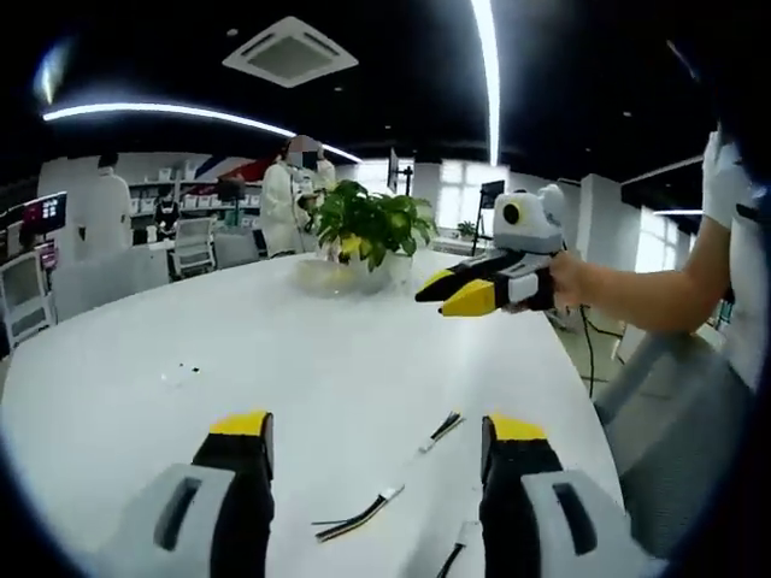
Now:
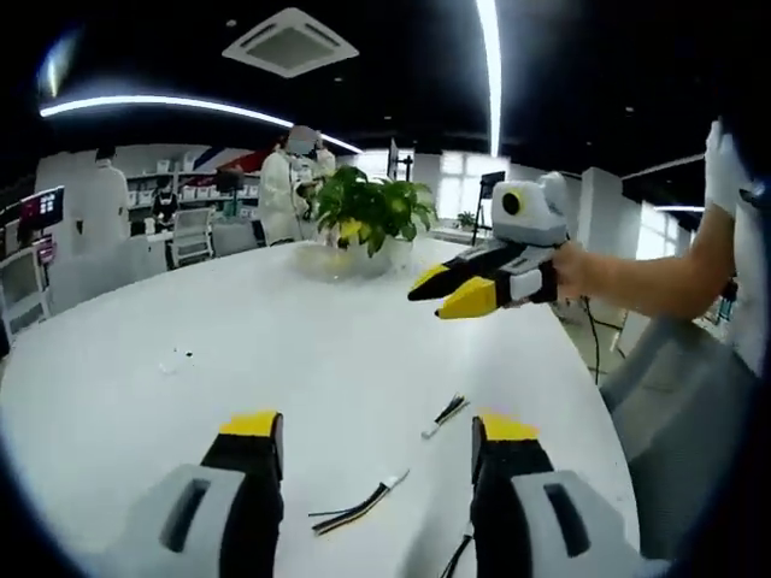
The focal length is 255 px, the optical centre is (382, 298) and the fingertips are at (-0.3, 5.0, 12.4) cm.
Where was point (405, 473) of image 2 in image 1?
[402, 486]
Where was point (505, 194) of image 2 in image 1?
[505, 205]
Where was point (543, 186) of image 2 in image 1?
[542, 197]
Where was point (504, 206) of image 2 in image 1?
[504, 216]
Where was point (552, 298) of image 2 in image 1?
[548, 305]
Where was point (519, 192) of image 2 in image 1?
[519, 203]
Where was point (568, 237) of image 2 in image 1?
[564, 247]
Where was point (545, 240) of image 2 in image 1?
[543, 248]
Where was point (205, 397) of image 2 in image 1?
[209, 410]
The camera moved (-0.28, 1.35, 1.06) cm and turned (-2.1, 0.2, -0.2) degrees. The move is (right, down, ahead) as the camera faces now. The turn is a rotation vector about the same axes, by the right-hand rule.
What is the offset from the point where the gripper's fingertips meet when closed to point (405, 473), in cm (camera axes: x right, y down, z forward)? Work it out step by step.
Match in image 1: (402, 486)
Lens distortion: too large to triangulate
Depth by eye ≈ 17.4 cm
Right of the camera ≈ 1.9 cm
Down from the camera ≈ 14.5 cm
From the fingertips = (right, down, depth) - fingertips = (1.9, 14.5, 17.4) - (-0.3, 5.0, 12.4) = (2.2, 9.5, 5.0) cm
Would closing now pinch that exact spot? no
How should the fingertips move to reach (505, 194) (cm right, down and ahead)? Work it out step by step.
Match in image 1: (505, 205)
Lens distortion: too large to triangulate
Depth by eye ≈ 22.2 cm
Right of the camera ≈ 12.5 cm
Down from the camera ≈ -10.6 cm
From the fingertips = (right, down, depth) - fingertips = (12.5, -10.6, 22.2) - (-0.3, 5.0, 12.4) = (12.8, -15.6, 9.8) cm
Would closing now pinch that exact spot? no
